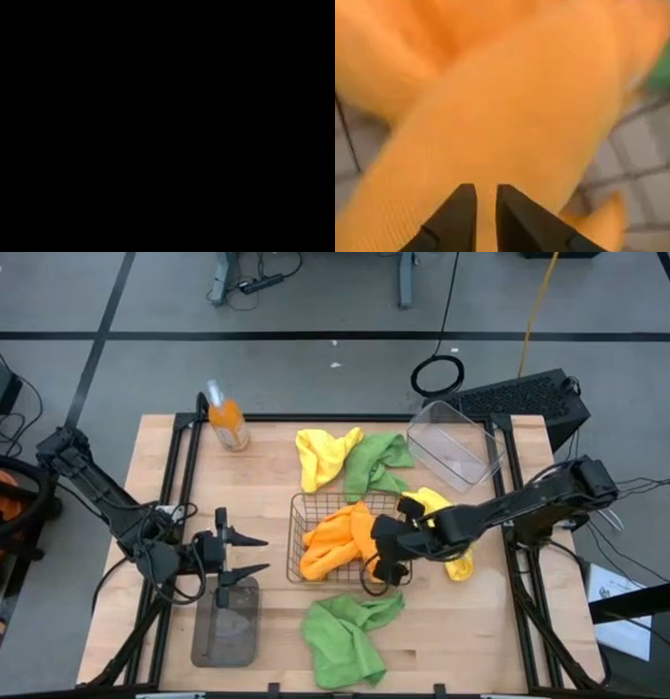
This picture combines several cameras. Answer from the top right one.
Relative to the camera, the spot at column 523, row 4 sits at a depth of 16.5 cm.
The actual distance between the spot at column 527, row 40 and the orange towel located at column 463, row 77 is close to 2.9 cm.
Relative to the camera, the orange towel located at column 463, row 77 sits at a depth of 14.3 cm.
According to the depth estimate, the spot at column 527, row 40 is 14.4 cm from the camera.
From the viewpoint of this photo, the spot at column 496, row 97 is 13.7 cm away.
